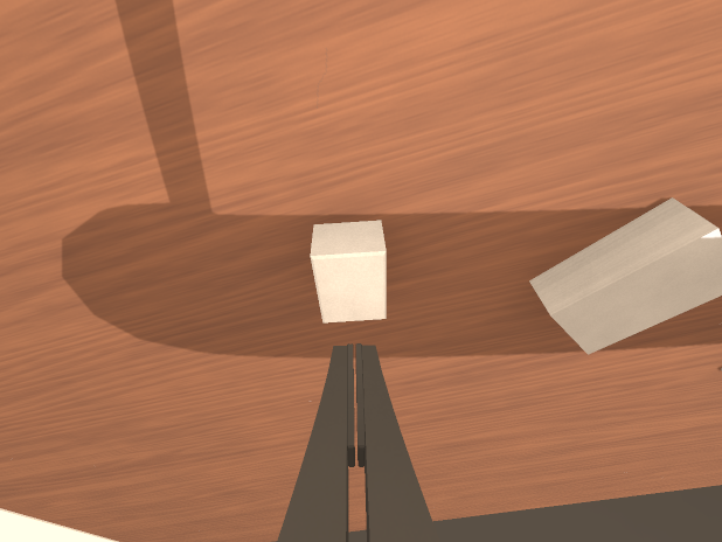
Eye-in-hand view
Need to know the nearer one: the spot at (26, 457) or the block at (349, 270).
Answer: block at (349, 270)
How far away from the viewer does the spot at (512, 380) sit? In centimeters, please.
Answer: 24.2
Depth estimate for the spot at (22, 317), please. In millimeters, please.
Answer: 179
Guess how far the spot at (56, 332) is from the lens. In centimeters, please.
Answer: 18.8
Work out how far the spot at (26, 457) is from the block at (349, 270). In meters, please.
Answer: 0.362
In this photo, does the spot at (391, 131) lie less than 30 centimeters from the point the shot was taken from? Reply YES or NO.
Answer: YES
